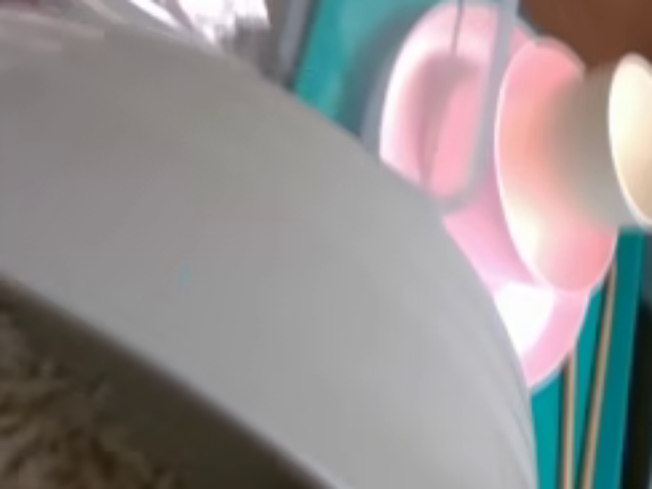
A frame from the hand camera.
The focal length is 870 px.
What's the depth of the spot at pixel x=615, y=167 in this frame (cm)? Digits only.
Answer:
34
What's the length of the vector from the spot at pixel x=479, y=223 to the spot at pixel x=650, y=236 (cm)? Digits only.
Answer:
23
Checking: how far is the spot at pixel x=407, y=22 from the spot at pixel x=535, y=367 (cm)? Digits only.
Answer:
18
Find the depth of the spot at pixel x=535, y=367. Measure in cm. Digits only.
Answer:
42
